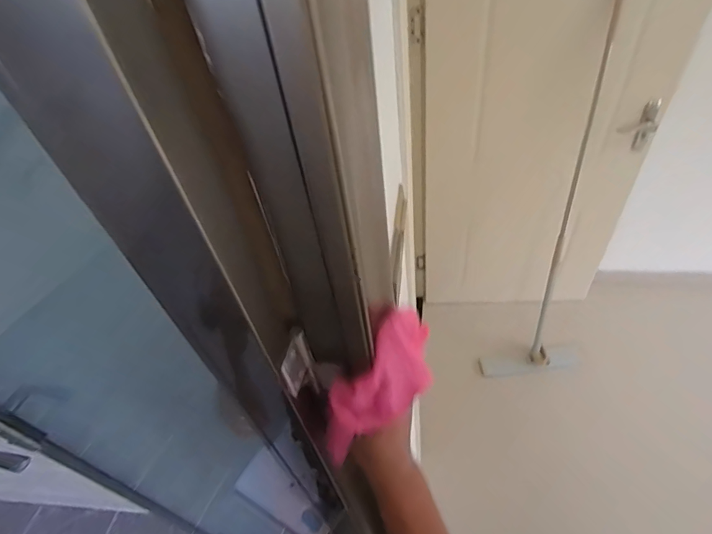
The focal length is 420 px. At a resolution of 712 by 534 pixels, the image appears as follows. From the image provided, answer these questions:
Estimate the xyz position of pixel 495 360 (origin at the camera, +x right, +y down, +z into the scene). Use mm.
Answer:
(609, 403, 1737)

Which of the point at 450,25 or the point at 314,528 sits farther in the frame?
the point at 314,528

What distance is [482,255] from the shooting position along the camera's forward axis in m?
1.69

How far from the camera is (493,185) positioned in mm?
1509

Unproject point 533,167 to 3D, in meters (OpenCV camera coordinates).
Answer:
(0.626, -0.347, 1.396)

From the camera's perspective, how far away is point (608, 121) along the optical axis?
1305 mm

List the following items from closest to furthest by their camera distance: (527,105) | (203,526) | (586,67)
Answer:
(586,67), (527,105), (203,526)

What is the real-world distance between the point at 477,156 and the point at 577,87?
38.0 cm

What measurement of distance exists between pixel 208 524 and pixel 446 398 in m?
1.01

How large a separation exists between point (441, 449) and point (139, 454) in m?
1.16

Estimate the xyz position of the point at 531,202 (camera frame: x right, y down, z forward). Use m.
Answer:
(0.649, -0.238, 1.470)

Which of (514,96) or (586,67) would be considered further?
(514,96)

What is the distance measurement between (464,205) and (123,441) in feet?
5.12

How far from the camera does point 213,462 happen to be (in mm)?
1583

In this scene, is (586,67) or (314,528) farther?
(314,528)

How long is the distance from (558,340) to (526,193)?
2.395ft

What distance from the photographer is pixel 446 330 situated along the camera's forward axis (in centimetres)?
187.9

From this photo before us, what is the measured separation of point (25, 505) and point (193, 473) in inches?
21.41

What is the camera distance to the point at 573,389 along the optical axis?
1.47m

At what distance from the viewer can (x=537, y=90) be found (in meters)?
1.26

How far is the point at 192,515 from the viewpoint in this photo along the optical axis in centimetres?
148.1

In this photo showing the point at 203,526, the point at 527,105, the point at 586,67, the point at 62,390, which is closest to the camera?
the point at 586,67

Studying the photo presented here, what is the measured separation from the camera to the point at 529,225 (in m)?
1.52
